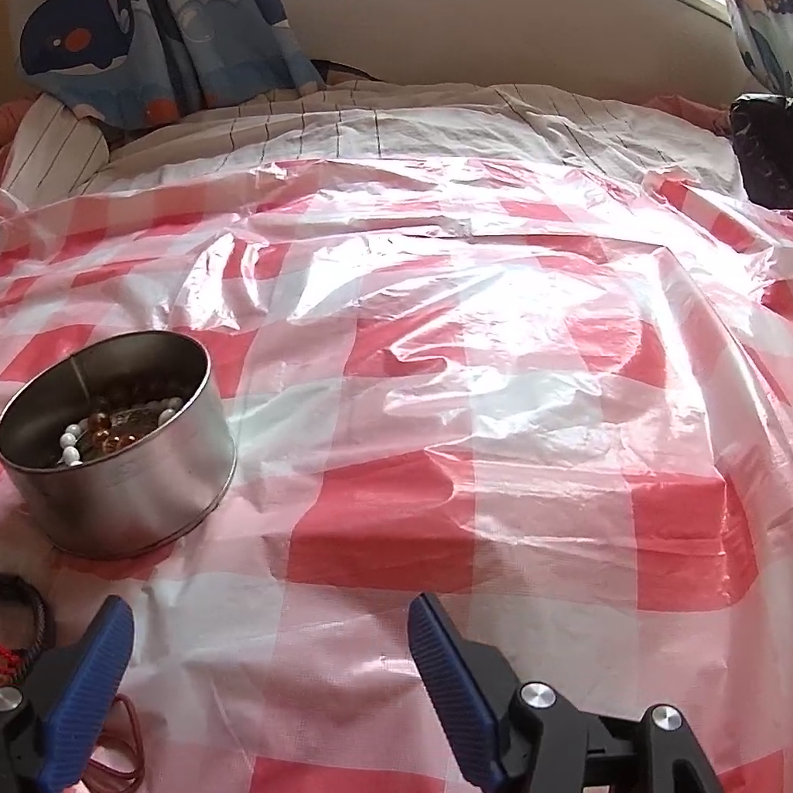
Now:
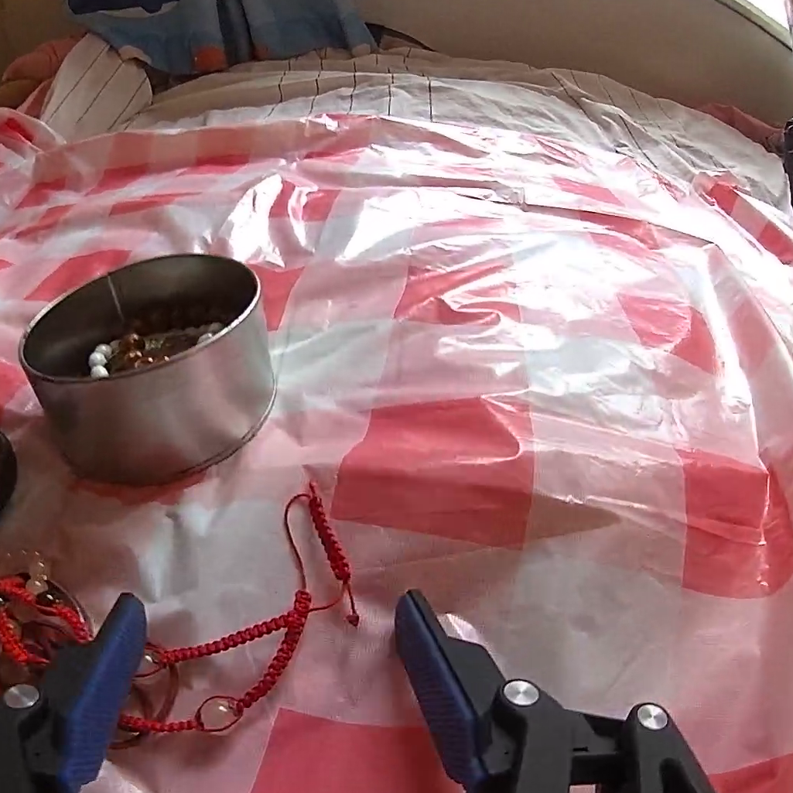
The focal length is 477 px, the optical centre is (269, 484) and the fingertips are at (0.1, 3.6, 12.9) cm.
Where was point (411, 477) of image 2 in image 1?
[363, 536]
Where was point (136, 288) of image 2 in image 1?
[99, 368]
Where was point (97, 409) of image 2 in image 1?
[70, 493]
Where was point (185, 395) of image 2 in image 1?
[150, 474]
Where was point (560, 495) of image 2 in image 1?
[504, 539]
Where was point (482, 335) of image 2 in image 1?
[429, 383]
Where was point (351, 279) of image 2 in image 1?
[303, 337]
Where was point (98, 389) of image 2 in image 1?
[70, 476]
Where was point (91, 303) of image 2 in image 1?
[58, 386]
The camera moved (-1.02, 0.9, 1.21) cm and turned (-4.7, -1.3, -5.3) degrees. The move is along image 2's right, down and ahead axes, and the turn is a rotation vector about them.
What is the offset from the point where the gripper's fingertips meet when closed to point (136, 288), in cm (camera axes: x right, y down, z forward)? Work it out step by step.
Match in image 1: (99, 368)
Lens distortion: too large to triangulate
Estimated depth ≈ 20.5 cm
Right of the camera ≈ -6.3 cm
Down from the camera ≈ -9.2 cm
From the fingertips = (right, down, depth) - fingertips = (-6.3, -9.2, 20.5) - (0.1, 3.6, 12.9) = (-6.4, -12.8, 7.6) cm
Would closing now pinch that exact spot? no
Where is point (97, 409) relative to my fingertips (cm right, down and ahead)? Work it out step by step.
Match in image 1: (70, 493)
Lens distortion: too large to triangulate
Estimated depth ≈ 14.6 cm
Right of the camera ≈ -5.6 cm
Down from the camera ≈ -2.4 cm
From the fingertips = (right, down, depth) - fingertips = (-5.6, -2.4, 14.6) - (0.1, 3.6, 12.9) = (-5.7, -6.0, 1.7) cm
Would closing now pinch that exact spot? no
